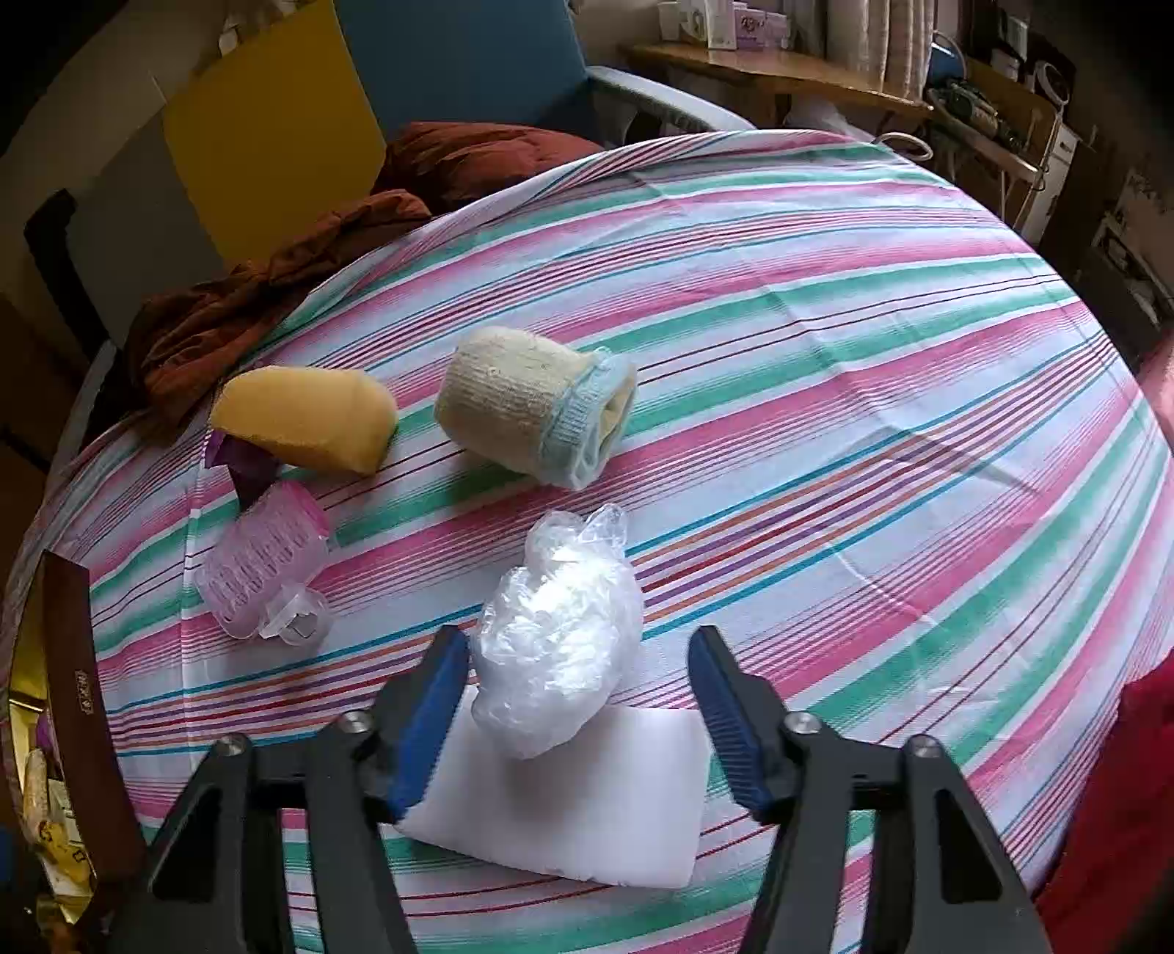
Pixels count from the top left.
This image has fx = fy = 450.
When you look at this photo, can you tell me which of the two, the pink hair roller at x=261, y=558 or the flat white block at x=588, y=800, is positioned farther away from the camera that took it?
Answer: pink hair roller
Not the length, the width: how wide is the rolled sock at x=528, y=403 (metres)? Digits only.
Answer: 0.050
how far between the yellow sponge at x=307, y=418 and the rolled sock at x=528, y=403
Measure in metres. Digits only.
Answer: 0.085
